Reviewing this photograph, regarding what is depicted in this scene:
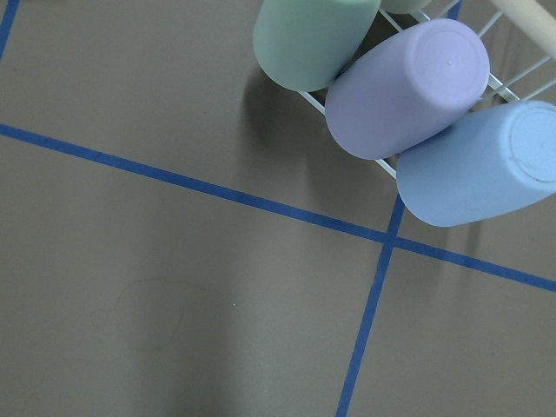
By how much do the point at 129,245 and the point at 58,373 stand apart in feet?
0.44

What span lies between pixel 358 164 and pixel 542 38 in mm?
180

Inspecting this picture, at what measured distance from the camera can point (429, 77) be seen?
0.22 meters

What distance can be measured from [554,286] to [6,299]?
1.675ft

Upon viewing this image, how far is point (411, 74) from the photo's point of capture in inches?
8.58

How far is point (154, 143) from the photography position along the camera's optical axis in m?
0.37

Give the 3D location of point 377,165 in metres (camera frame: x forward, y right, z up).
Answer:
(0.376, 0.093, 0.039)

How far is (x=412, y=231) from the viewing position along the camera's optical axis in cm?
37.6

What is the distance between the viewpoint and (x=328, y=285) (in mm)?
373

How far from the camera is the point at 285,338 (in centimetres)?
37.1

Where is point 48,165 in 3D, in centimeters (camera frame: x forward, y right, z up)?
(36.7, -21.1, 3.8)

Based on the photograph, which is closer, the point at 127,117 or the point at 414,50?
the point at 414,50

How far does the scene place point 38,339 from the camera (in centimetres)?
36.4

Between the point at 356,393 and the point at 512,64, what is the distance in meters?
0.34

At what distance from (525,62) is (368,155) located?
207 mm

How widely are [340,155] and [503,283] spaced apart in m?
0.20

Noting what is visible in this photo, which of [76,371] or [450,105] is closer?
[450,105]

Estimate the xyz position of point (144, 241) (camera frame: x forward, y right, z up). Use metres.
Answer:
(0.368, -0.123, -0.032)

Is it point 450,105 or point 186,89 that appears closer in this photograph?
point 450,105

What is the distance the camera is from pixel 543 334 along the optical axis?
0.38 m

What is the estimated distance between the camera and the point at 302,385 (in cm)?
37.1
